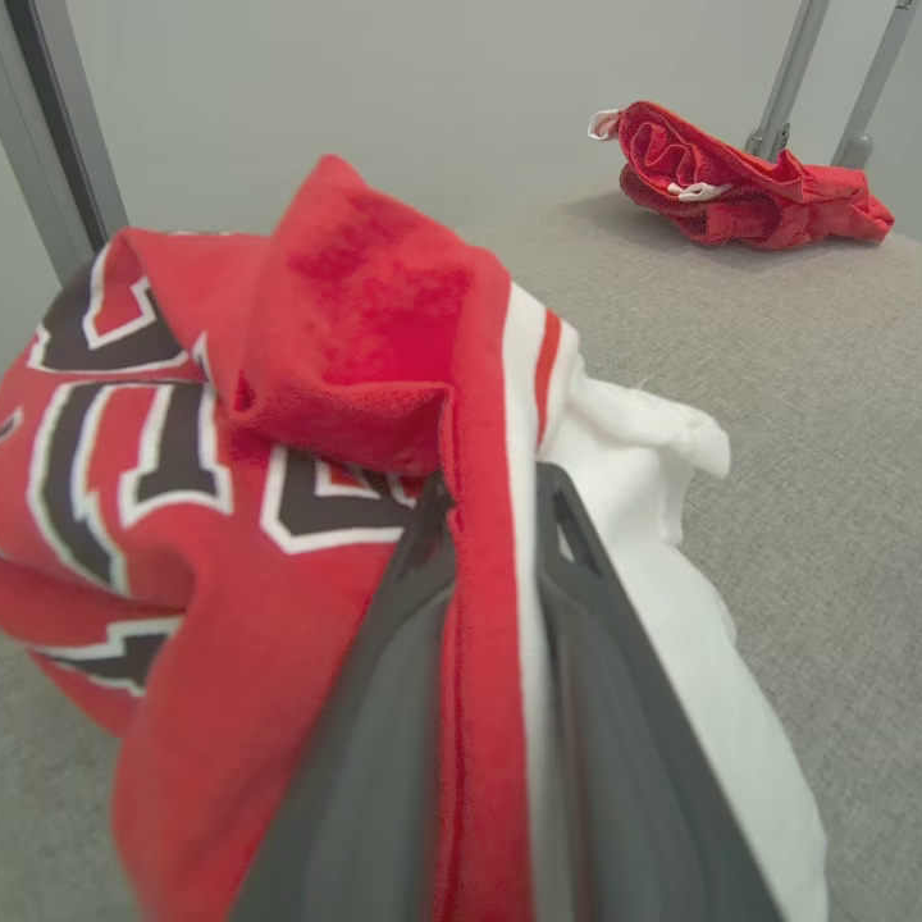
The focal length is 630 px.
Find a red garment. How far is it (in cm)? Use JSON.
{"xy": [775, 206], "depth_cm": 34.8}
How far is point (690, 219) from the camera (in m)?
0.371
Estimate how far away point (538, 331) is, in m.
0.112
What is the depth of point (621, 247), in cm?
35.0
